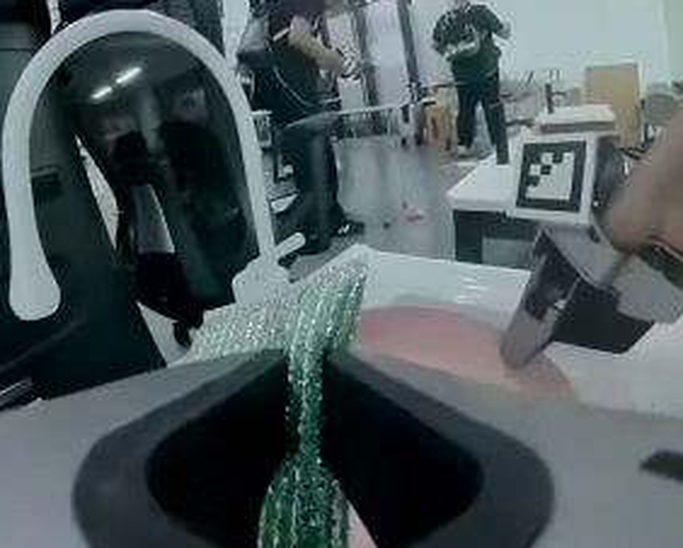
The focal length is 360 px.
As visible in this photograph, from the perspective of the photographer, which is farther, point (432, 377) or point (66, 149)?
point (66, 149)

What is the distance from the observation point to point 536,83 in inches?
138.48

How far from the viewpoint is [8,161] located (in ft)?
0.48

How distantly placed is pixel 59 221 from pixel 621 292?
66.9 cm

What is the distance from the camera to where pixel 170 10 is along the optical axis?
0.48 metres

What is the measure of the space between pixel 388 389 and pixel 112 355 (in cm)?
63.1

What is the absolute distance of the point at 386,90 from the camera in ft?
16.67

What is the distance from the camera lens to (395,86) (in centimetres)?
496.3

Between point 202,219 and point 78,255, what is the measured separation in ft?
0.97

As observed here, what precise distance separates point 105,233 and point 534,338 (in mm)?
647

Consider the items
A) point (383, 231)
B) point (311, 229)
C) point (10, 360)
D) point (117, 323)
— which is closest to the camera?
point (10, 360)

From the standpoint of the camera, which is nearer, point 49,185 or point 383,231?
point 49,185

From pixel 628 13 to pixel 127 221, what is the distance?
16.040ft

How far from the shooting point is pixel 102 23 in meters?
0.17

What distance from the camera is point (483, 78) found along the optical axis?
2984mm

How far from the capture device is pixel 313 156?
88.3 centimetres

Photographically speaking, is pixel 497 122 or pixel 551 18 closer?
pixel 497 122

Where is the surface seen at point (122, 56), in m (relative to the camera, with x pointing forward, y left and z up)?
(0.522, 0.407, 0.385)

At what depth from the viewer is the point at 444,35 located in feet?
9.45

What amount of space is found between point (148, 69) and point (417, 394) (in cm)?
70.8

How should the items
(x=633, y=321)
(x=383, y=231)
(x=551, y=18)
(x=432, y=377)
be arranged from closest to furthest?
(x=432, y=377) < (x=633, y=321) < (x=383, y=231) < (x=551, y=18)

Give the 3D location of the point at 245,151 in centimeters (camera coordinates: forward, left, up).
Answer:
(31.1, 8.7, 10.9)

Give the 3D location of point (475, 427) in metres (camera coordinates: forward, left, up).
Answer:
(0.074, -0.027, -0.032)
